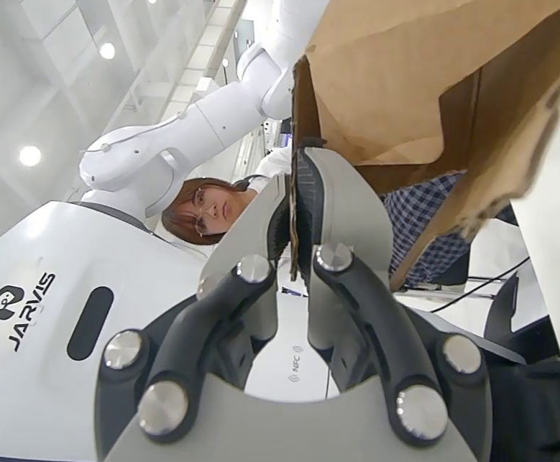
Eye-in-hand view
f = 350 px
Measure how far the spot at (x=99, y=70) and the spot at (x=30, y=157) are from each other. [feet] -> Around 4.9 ft
Report the depth value at the spot at (x=361, y=47). [feet] -> Around 0.3 ft
Is the spot at (x=58, y=88) farther from the camera than the spot at (x=540, y=455), or is it the other way around? -> The spot at (x=58, y=88)
What is the depth value of the spot at (x=30, y=157) (feet)? -> Around 13.1 ft
Q: distance between the spot at (x=58, y=88) and the spot at (x=70, y=118) (feet)? -> Around 1.3 ft
How much more depth does the spot at (x=180, y=90) have than the spot at (x=99, y=70) (feet)? -> Around 4.0 ft
need distance the spot at (x=361, y=47) to the spot at (x=540, y=455)
[feet] -> Around 2.7 ft
Report the depth value at the spot at (x=70, y=118). [feet] -> Around 14.2 ft
